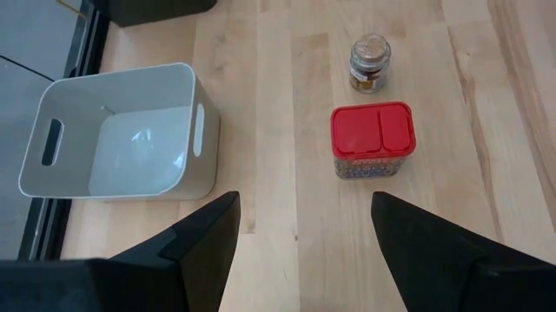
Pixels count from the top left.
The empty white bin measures 8.0 in across.
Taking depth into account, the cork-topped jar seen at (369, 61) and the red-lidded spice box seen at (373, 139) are 3.8 in apart.
